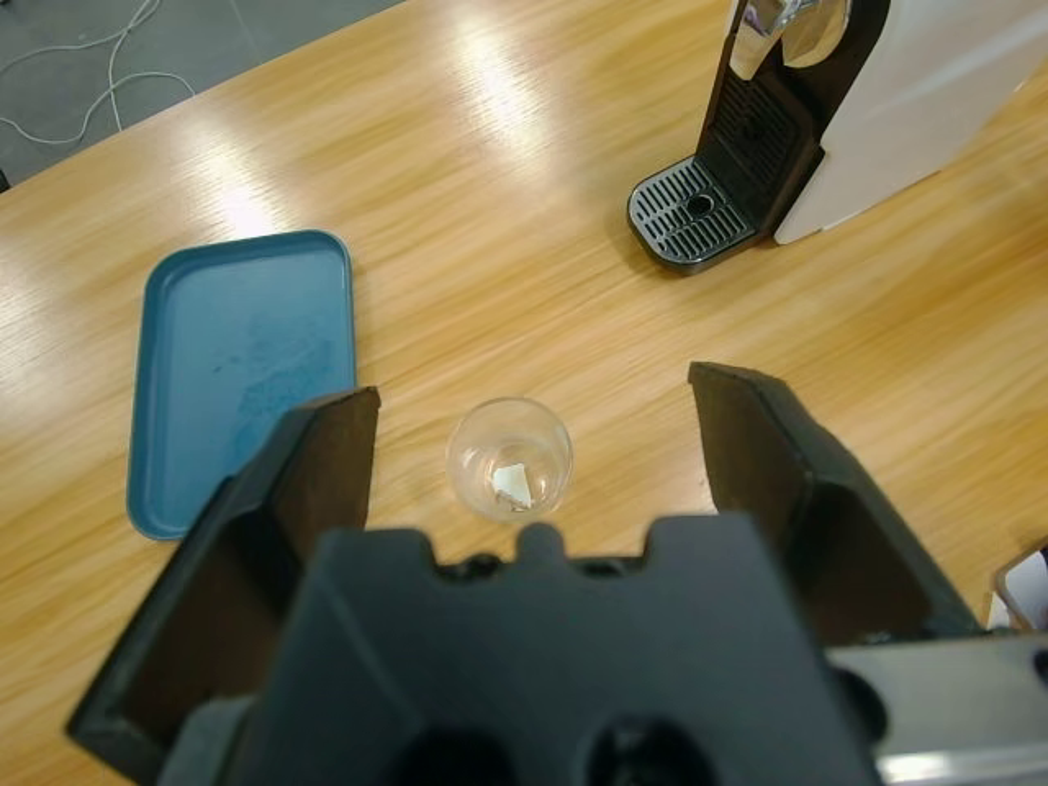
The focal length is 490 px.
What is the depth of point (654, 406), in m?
0.360
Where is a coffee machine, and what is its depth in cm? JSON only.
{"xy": [845, 99], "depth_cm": 25.0}
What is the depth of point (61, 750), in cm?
31.7
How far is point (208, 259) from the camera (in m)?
0.413
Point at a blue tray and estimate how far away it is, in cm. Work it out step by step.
Position in the image: (246, 339)
Opposite edges: (136, 384), (354, 384)
Size in pixels = 354 - 136 = 218 px
True size ≈ 17.2 cm
Distance from the camera = focal length * true size / size in pixels = 490 * 17.2 / 218 = 38.7 cm
